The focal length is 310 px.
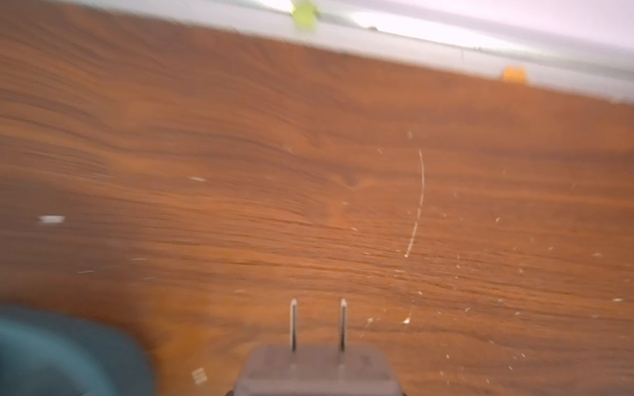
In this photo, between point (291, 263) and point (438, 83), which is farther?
point (438, 83)

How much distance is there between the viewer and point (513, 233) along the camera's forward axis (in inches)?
8.88

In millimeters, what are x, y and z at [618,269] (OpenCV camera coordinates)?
(221, 50, 228)

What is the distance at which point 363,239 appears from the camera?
0.714ft

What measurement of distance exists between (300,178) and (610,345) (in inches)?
9.76

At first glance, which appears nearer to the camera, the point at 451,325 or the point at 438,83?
the point at 451,325

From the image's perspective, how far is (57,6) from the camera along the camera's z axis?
0.226 meters

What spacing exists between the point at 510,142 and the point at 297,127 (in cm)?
16.4

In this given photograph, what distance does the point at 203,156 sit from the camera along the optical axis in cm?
21.7

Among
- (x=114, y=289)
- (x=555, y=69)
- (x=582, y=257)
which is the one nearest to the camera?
(x=114, y=289)

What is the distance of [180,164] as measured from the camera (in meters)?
0.215

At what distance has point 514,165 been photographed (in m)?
0.239

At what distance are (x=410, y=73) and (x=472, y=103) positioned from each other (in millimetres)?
54

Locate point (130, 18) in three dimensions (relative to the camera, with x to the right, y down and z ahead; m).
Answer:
(-0.139, -0.124, 0.230)

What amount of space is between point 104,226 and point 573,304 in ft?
1.088

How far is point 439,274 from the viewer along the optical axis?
21.6 centimetres

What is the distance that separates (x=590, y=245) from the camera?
0.229m
